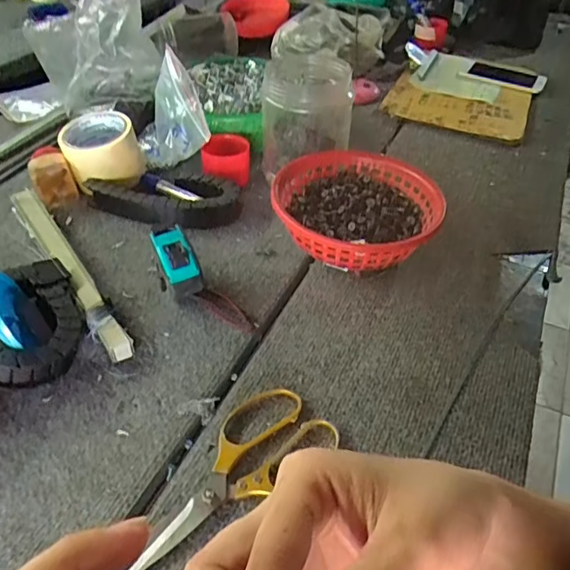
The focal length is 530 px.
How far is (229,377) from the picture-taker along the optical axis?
497 mm

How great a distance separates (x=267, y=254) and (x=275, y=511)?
0.466 m

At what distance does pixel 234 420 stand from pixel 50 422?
15.6 centimetres

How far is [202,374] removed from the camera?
0.496 metres

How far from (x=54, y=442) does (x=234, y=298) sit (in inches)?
8.67

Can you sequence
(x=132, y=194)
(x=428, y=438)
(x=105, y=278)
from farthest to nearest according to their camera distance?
1. (x=132, y=194)
2. (x=105, y=278)
3. (x=428, y=438)

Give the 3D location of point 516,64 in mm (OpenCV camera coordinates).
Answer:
(503, -478, 1159)

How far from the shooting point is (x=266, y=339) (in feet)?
1.741

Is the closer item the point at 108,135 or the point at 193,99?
the point at 193,99

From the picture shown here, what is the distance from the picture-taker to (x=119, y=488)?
1.332 ft

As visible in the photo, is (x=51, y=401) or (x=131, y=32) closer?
(x=51, y=401)

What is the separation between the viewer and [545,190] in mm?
781

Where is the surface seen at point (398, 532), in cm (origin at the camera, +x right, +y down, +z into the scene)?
(3.8, 8.2, 17.6)

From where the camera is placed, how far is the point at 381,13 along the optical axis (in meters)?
1.346

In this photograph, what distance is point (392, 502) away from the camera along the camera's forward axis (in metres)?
0.189

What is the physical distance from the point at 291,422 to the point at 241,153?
426 millimetres

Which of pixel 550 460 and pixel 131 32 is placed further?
pixel 550 460

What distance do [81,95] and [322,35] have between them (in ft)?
1.575

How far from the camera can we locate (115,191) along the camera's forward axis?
2.251ft

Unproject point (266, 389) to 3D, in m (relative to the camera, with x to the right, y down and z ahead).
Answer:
(-0.017, 0.095, 0.482)

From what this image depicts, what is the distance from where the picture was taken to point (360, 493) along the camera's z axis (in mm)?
192

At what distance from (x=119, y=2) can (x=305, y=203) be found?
0.423m

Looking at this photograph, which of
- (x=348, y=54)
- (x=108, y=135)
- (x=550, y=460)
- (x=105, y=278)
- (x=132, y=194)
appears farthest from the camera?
(x=550, y=460)
